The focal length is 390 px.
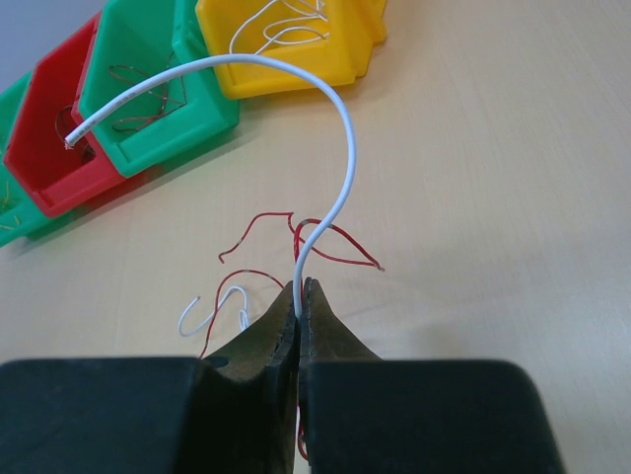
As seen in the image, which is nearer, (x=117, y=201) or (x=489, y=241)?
(x=489, y=241)

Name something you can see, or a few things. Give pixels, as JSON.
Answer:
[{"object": "white wire", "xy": [349, 130]}]

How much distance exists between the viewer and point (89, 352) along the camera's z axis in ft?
1.081

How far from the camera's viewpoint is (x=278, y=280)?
255mm

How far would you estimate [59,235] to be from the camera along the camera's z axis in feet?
1.424

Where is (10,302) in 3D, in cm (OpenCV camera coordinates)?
(-34.7, 7.1, 43.5)

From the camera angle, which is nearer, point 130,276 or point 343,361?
point 343,361

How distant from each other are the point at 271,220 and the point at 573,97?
193 millimetres

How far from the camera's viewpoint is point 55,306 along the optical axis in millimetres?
382

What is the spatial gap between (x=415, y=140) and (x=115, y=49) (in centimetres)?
31.5

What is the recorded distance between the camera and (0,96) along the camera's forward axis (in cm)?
46.9

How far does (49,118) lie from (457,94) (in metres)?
0.430

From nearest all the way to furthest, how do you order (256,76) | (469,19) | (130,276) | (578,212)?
(578,212)
(469,19)
(256,76)
(130,276)

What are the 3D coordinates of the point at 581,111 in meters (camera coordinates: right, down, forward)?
(0.135, -0.066, 0.197)

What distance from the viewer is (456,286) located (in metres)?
0.196

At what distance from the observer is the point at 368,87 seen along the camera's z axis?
27.8 cm

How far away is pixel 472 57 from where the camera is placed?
0.794 feet

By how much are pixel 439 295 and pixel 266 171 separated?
0.538ft
